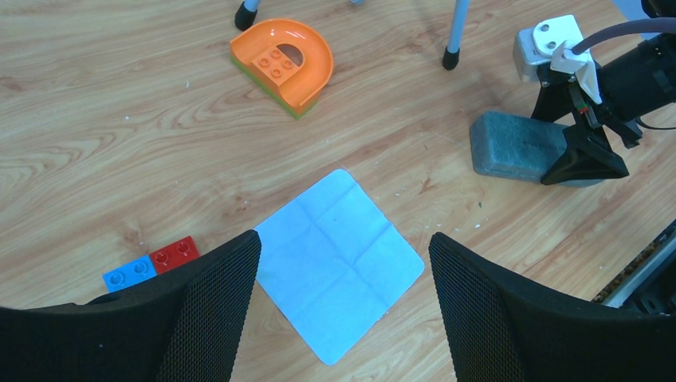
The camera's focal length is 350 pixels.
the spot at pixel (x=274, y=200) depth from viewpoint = 12.9 in
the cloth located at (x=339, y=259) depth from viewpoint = 12.8 in
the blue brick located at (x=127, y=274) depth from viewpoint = 9.6 in
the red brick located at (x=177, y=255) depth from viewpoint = 10.1 in
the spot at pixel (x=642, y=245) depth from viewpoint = 16.7 in
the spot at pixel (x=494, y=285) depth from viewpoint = 3.4 in
